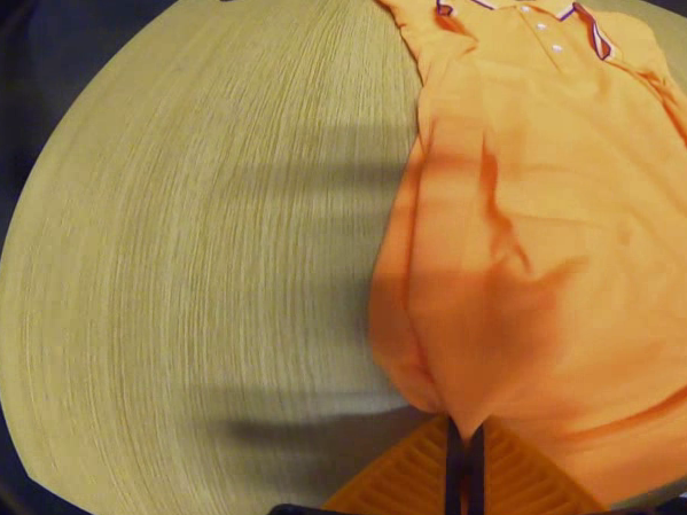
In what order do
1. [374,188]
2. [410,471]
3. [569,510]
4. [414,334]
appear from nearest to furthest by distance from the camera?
[569,510]
[410,471]
[414,334]
[374,188]

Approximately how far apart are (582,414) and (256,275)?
0.613 ft

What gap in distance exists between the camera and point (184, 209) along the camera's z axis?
0.745 ft

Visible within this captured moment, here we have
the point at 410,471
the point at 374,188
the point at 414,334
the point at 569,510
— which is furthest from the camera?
the point at 374,188

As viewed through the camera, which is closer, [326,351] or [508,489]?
[508,489]

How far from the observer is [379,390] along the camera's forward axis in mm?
167

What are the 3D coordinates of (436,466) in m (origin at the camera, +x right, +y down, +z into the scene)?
(0.026, 0.080, 0.102)

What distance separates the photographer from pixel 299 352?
7.09 inches

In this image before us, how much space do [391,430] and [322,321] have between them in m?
0.070

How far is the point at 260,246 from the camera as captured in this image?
8.15 inches

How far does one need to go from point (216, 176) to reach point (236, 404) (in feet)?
0.519

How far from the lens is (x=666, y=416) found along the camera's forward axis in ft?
0.392

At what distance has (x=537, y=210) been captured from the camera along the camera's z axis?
0.589 ft

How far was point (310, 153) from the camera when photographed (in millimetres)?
229

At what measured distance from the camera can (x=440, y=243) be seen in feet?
0.598

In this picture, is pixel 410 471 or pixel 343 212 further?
pixel 343 212

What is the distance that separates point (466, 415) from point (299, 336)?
0.092 m

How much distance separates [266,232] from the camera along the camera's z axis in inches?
8.26

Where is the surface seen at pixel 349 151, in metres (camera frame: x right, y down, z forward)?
(0.001, -0.075, 0.224)

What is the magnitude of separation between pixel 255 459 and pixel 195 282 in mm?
113

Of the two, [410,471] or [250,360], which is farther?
[250,360]

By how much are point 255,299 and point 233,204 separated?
70 mm

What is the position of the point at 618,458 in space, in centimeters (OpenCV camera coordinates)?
(13.0, 12.0, 12.1)
